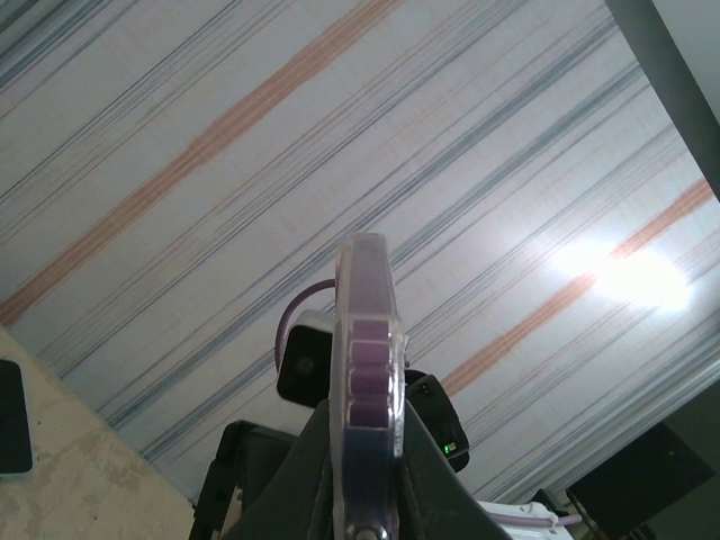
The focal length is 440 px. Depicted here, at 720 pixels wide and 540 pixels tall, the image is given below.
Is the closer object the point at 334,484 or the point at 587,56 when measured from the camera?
the point at 334,484

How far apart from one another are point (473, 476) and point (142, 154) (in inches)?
29.09

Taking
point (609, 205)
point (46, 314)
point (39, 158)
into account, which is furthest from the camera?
point (609, 205)

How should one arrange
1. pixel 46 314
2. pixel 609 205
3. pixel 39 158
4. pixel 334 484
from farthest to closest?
pixel 609 205, pixel 46 314, pixel 39 158, pixel 334 484

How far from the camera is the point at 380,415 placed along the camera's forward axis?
6.9 centimetres

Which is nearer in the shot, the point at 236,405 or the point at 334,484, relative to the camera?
the point at 334,484

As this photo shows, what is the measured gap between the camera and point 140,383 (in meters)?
0.669

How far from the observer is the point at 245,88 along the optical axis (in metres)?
0.605

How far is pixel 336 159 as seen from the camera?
0.636m

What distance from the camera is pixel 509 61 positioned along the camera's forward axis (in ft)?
2.074

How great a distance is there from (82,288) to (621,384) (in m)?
0.882

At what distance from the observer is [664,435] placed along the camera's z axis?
843mm

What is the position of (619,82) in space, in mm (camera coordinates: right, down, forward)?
(397, -278, 653)

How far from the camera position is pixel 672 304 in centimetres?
73.1

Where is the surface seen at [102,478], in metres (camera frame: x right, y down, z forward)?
(-0.317, 0.266, 0.545)

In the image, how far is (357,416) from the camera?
0.069m

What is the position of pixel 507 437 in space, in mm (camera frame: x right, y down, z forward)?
(262, 292, 749)

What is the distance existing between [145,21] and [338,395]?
0.671m

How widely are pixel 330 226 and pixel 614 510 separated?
0.778 m

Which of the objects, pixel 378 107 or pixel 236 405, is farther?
pixel 236 405

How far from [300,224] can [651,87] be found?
22.50 inches

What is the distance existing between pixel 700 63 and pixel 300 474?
85.8cm

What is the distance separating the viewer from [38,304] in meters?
0.631
